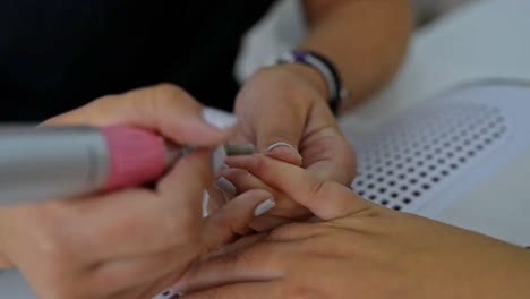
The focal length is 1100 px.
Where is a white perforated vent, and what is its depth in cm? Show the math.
Position in the image: (424, 152)
Endpoints: (352, 187), (502, 113)
Apparent size = √((502 - 352)² + (187 - 113)²) = 167 px
Actual size ≈ 9.5 cm
Distance = focal length × actual size / apparent size = 1100 × 9.5 / 167 = 62.6 cm
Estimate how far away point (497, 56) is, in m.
0.722
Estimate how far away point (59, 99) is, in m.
0.708
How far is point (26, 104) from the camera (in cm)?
70.5
